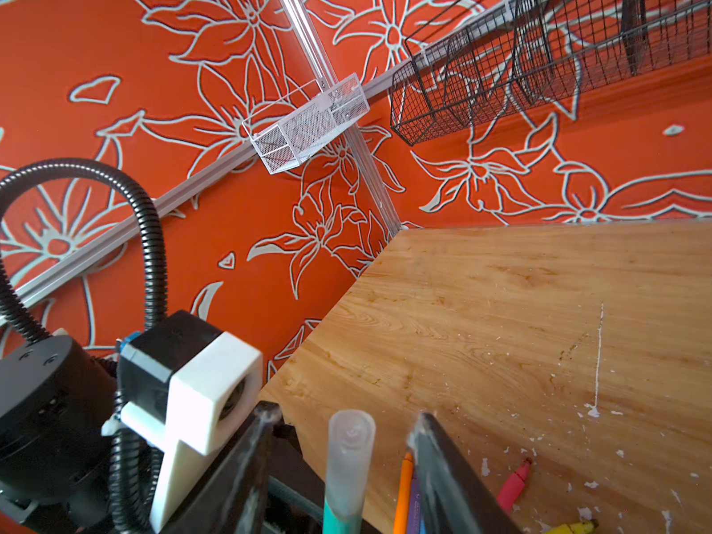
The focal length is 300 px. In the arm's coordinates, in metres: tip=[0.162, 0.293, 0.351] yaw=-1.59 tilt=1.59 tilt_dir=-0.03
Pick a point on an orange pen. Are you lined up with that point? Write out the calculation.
Orange pen: at (402, 503)
Going straight down, the gripper lands: below the picture
Gap right in the picture ≈ -0.096 m
Gap up in the picture ≈ 0.143 m
Picture right, in the arm's axes = (cos(yaw), sin(yaw)) = (cos(-1.59), sin(-1.59)) = (-0.019, -1.000)
Picture up, in the arm's axes = (-sin(yaw), cos(yaw)) = (1.000, -0.019)
Move = gap right · picture right + gap up · picture up = -0.096 · (-0.019, -1.000) + 0.143 · (1.000, -0.019) = (0.145, 0.093) m
Target = tip + move = (0.162, 0.293) + (0.145, 0.093) = (0.307, 0.386) m
Length of the move = √(0.145² + 0.093²) = 0.172 m
Lined up (within 0.02 m)? 0.172 ≥ 0.02, so no
